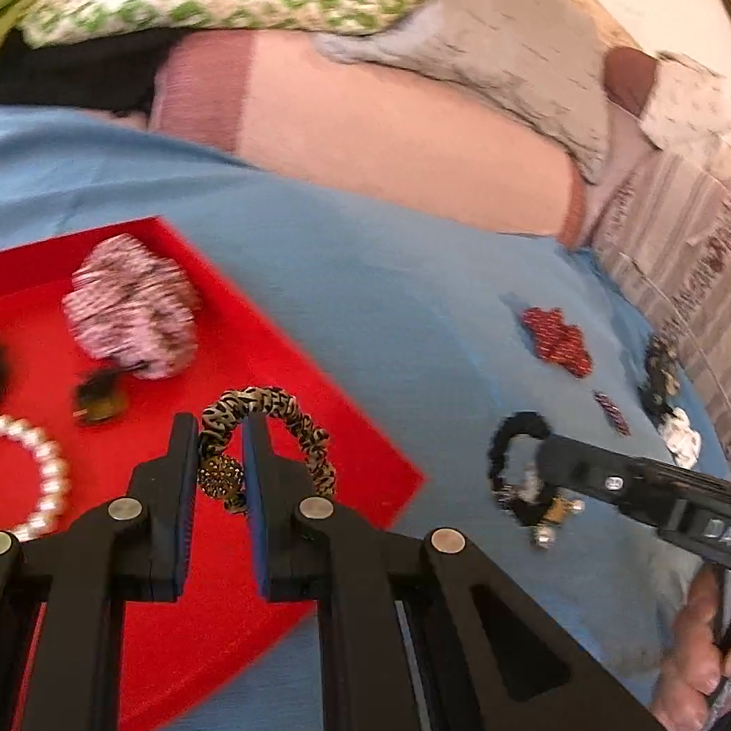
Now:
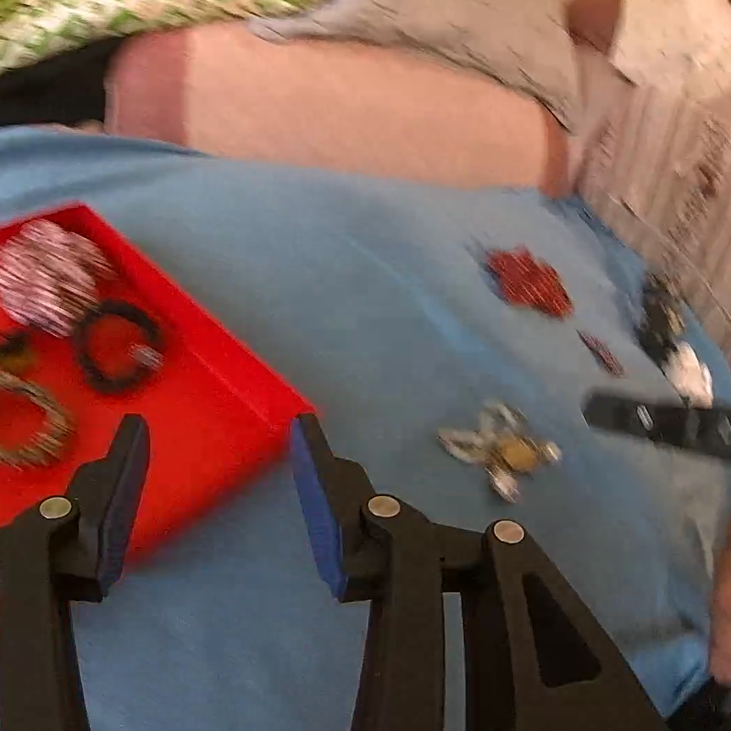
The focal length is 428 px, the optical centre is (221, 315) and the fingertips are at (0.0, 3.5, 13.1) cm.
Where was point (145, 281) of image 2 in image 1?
[237, 320]
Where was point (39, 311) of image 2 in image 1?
[123, 348]
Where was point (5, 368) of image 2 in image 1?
[86, 415]
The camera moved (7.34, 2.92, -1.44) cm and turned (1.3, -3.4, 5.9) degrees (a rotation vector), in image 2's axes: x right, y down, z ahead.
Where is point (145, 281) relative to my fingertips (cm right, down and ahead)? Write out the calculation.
In image 1: (237, 320)
Lens distortion: small
With the camera's turn undone = (237, 320) rotated by (-1.3, 3.4, -5.9) degrees = (263, 327)
Parallax in x = 263 − 145 = 118 px
Pixels from centre = 263 − 221 = 42 px
Depth = (focal length × move right − pixels from centre × move ahead) ÷ parallax = (428 × 7.34 − 42 × (-1.44)) ÷ 118 = (3141.52 − (-60.48)) ÷ 118 = 3202 ÷ 118 = 27.1 cm
Right of the camera = (x − centre x) × depth ÷ focal length = (145 − 221) × 27.1 ÷ 428 = -4.8 cm
Down from the camera = (y − centre y) × depth ÷ focal length = (281 − 315) × 27.1 ÷ 428 = -2.2 cm
Offset = (right, down, depth) − fingertips = (-4.8, -2.2, 27.1) − (0.0, 3.5, 13.1) = (-4.8, -5.7, 14.0) cm
Between the fingers? no
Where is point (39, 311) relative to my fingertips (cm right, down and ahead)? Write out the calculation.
In image 1: (123, 348)
Lens distortion: too large to triangulate
Depth by eye ≈ 22.7 cm
Right of the camera ≈ -10.3 cm
Down from the camera ≈ -0.2 cm
Offset = (right, down, depth) − fingertips = (-10.3, -0.2, 22.7) − (0.0, 3.5, 13.1) = (-10.3, -3.7, 9.6) cm
Between the fingers? no
